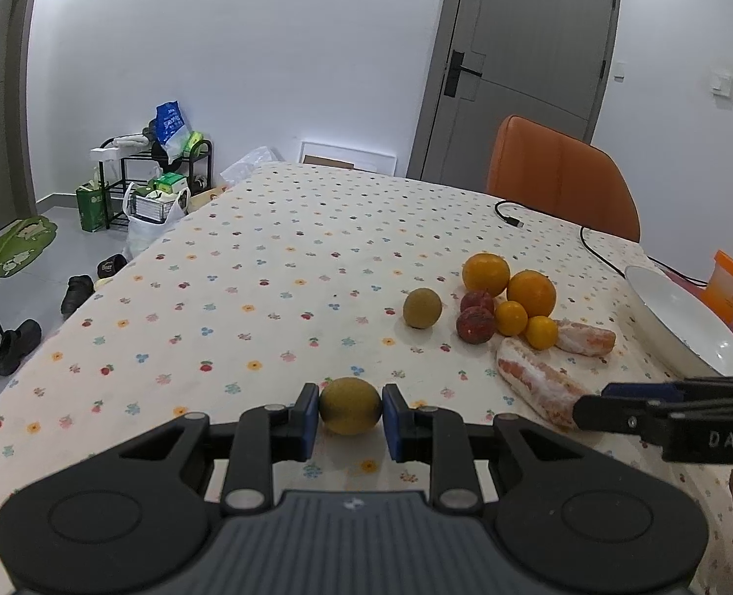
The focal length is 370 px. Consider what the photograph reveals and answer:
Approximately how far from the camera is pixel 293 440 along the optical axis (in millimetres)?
98

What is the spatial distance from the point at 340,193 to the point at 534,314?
0.935 ft

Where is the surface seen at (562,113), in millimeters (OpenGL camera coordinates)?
(985, 921, -1464)

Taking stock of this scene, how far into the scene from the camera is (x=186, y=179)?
147.9 centimetres

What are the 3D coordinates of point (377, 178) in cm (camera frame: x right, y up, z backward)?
(1.7, 17.8, -52.8)

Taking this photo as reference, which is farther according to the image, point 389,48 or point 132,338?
point 389,48

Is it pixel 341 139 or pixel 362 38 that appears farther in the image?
pixel 341 139

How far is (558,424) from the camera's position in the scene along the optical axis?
0.181 meters

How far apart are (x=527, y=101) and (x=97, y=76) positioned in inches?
93.75

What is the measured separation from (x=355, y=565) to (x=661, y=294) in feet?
1.581

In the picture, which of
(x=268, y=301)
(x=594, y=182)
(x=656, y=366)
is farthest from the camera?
(x=594, y=182)

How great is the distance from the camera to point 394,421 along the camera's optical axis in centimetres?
11.2

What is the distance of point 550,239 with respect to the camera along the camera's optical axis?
46.0cm

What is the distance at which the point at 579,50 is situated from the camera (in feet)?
4.148

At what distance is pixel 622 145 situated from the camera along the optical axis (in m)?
1.247

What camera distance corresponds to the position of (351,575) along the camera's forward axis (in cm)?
4.1

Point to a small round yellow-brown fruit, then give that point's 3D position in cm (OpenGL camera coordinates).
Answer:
(350, 405), at (-0.6, -4.3, -14.1)

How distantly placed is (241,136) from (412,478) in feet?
6.124
